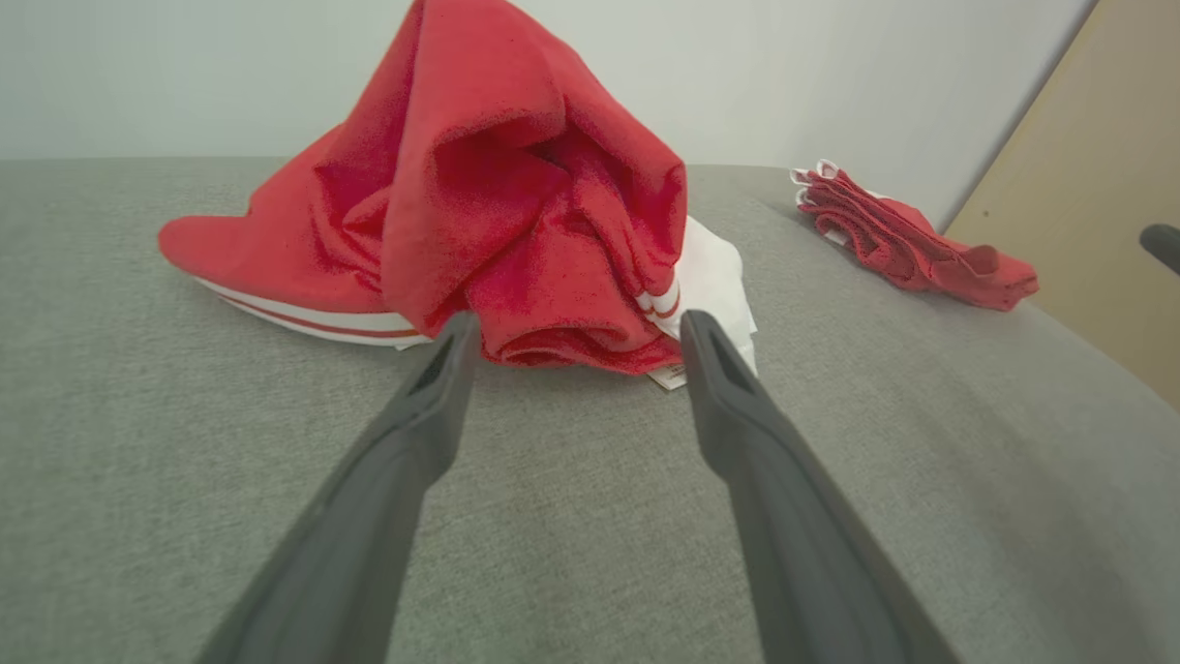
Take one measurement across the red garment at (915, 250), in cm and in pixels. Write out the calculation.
Physical size ≈ 17.8 cm
Opposite edges: (805, 195), (1017, 302)
Size in pixels = √((1017 - 805)² + (302 - 195)²) = 237 px
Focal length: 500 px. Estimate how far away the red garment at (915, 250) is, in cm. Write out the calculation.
Depth = focal length · physical size / size in pixels = 500 · 17.8 / 237 = 37.6 cm
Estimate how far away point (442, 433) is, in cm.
8.5
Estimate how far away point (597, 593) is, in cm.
14.9
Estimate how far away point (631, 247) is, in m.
0.181
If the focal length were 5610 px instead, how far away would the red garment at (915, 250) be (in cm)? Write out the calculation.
Depth = focal length · physical size / size in pixels = 5610 · 17.8 / 237 = 421.3 cm
